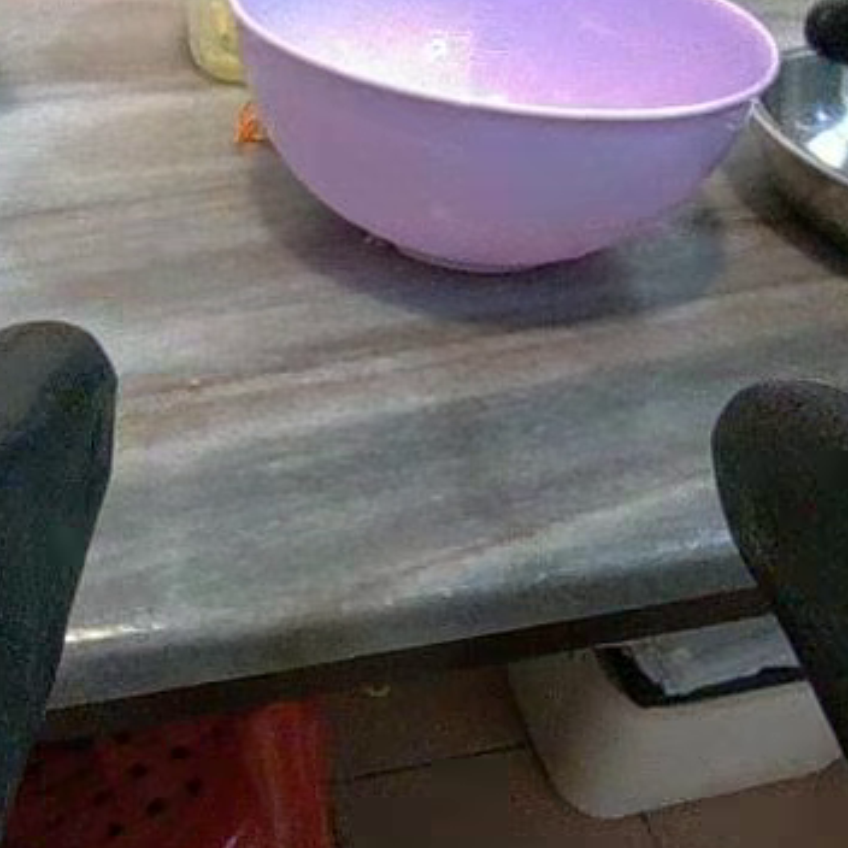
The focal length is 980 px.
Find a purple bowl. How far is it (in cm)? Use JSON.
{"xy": [507, 124], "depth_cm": 20.4}
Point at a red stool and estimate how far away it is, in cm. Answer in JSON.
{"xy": [196, 815], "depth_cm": 38.7}
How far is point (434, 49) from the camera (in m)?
0.317
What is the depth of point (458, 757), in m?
0.899
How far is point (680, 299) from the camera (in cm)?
25.2
